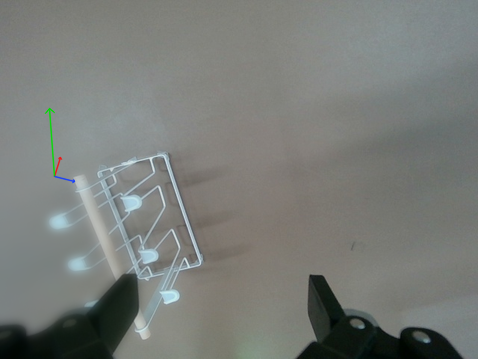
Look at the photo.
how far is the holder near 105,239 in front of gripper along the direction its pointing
The holder near 105,239: 21.1 cm.
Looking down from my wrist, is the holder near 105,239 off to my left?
Yes.
